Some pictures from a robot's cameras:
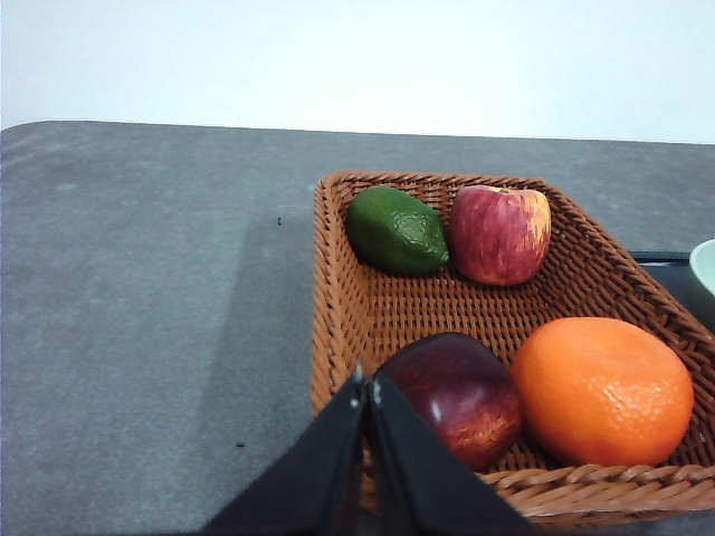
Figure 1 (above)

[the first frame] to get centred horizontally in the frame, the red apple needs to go left.
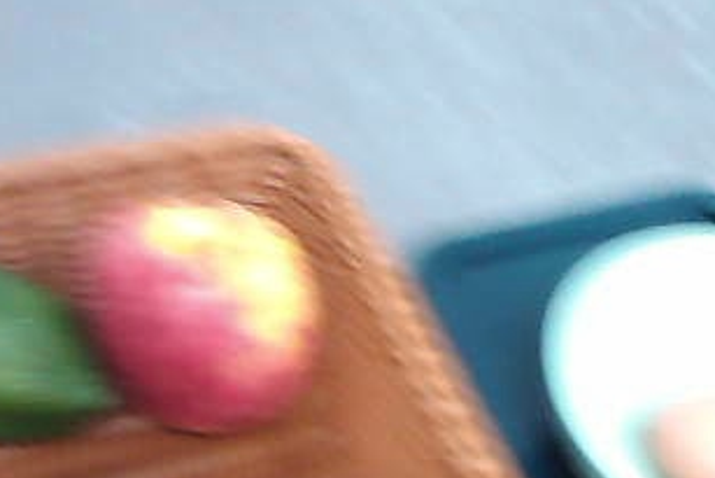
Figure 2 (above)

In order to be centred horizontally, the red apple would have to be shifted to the right.
